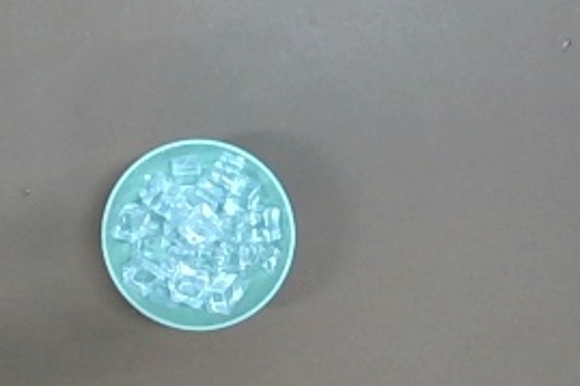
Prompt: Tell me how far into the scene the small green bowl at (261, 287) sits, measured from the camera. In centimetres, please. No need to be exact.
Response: Roughly 59 cm from the viewpoint.

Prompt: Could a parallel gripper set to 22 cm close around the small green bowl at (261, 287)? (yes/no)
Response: Yes

